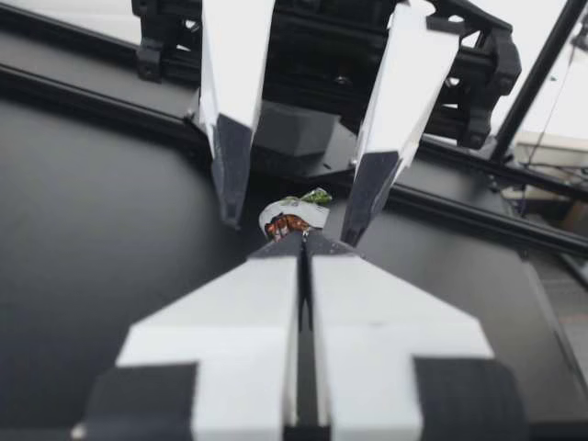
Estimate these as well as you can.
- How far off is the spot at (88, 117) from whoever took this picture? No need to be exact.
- around 24 inches
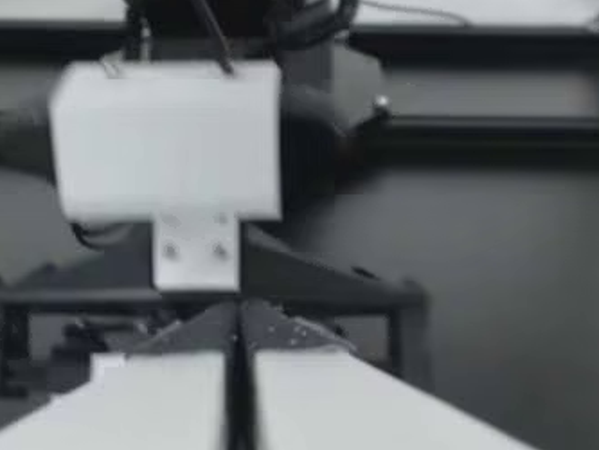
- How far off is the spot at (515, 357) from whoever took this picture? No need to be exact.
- around 23 inches
